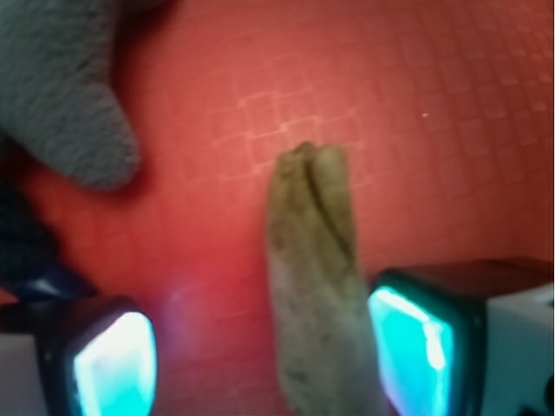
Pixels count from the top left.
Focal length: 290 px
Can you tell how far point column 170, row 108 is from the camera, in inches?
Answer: 2.8 inches
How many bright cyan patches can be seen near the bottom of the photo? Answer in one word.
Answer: Two
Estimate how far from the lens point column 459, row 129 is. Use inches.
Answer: 2.8 inches
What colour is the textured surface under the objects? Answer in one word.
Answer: Red
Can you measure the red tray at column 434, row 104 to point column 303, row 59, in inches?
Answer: 1.4 inches
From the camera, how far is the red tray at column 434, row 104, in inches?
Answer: 2.8 inches
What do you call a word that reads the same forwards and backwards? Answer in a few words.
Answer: A palindrome
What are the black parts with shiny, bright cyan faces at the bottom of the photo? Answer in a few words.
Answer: The gripper's fingers
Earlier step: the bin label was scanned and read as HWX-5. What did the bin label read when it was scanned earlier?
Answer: The bin label read HWX-5.
